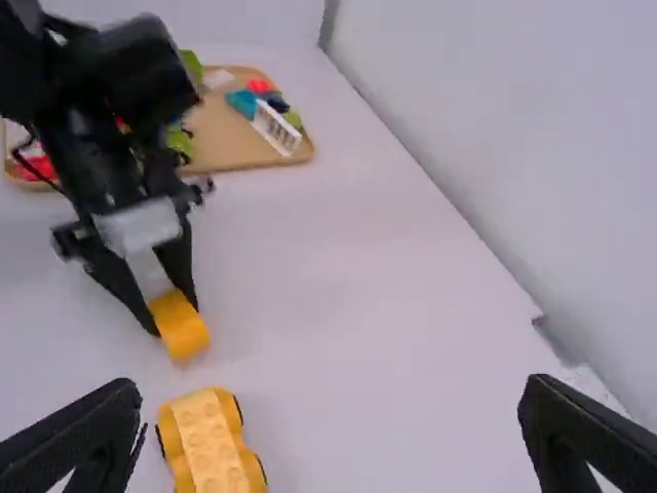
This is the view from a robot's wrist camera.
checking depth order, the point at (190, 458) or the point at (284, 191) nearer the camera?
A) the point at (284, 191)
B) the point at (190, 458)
B
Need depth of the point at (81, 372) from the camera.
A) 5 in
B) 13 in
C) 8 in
B
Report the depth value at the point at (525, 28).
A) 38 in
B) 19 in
B
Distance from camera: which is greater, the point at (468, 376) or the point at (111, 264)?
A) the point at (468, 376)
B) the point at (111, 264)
A
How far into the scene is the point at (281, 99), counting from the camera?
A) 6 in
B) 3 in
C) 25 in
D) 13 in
C
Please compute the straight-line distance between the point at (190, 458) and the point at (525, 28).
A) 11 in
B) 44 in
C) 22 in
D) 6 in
C
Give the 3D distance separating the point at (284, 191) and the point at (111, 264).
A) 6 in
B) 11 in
B
